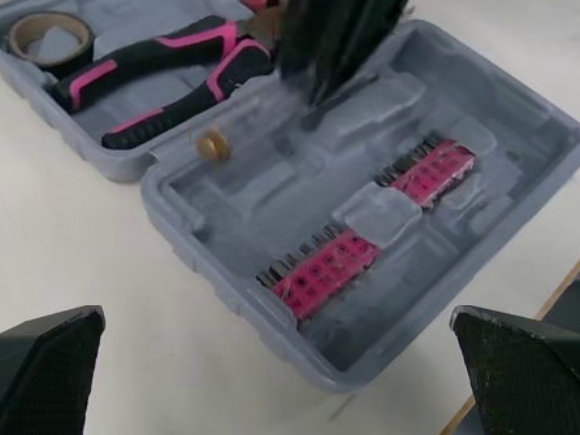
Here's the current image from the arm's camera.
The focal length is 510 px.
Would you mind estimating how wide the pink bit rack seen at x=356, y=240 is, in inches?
0.7
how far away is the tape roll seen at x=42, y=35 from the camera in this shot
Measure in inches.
10.0
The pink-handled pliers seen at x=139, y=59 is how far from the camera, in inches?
9.6
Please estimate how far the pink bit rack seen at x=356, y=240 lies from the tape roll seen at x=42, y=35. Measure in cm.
18.7
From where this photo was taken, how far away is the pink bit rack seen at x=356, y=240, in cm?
20.6
